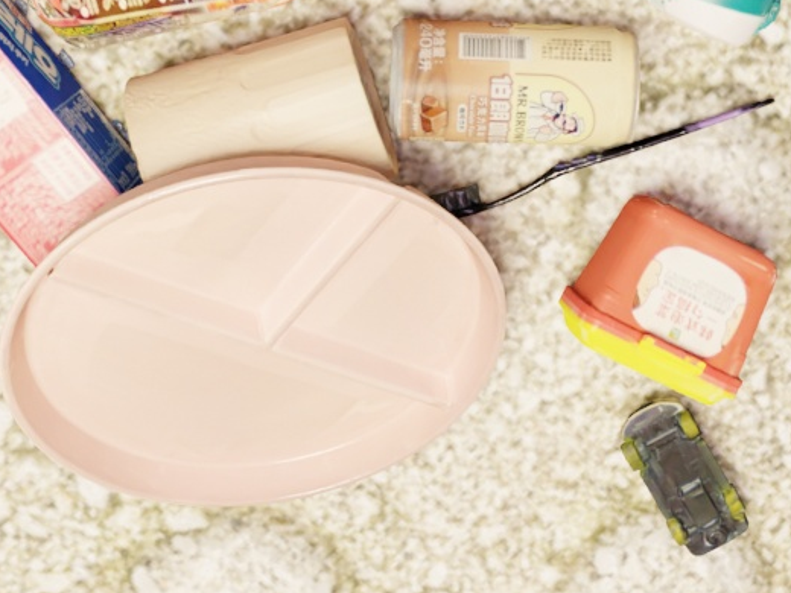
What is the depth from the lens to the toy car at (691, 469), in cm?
74.4
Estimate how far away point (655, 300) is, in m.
0.656
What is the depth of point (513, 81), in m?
0.640
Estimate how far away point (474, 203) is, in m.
0.700
